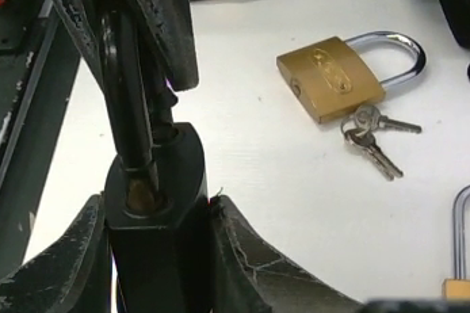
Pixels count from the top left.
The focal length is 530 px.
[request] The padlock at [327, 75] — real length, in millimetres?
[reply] Approximately 100 mm.
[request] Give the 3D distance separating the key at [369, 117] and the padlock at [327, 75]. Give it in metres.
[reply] Approximately 0.041 m.
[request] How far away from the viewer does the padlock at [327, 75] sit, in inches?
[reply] Approximately 14.6 in.
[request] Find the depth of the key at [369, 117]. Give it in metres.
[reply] Approximately 0.356 m.
